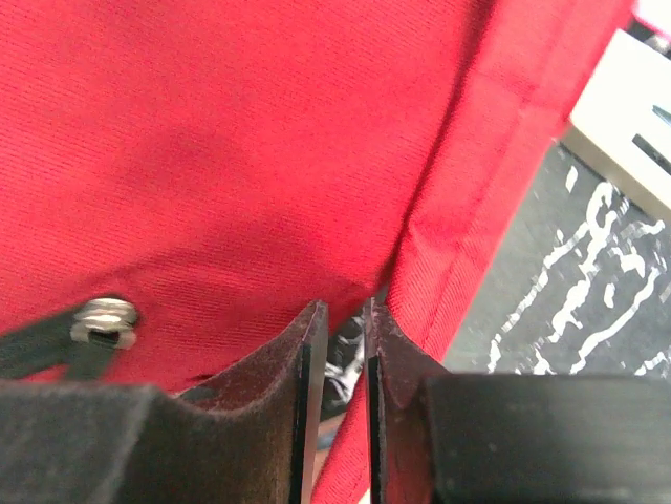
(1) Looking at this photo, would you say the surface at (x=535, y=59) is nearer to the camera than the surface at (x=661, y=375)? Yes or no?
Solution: Yes.
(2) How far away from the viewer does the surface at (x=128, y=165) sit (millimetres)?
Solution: About 114 millimetres.
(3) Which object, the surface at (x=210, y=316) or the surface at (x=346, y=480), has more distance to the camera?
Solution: The surface at (x=346, y=480).
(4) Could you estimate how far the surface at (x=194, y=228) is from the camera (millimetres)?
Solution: About 121 millimetres.
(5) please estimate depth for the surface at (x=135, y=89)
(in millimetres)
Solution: About 110 millimetres.
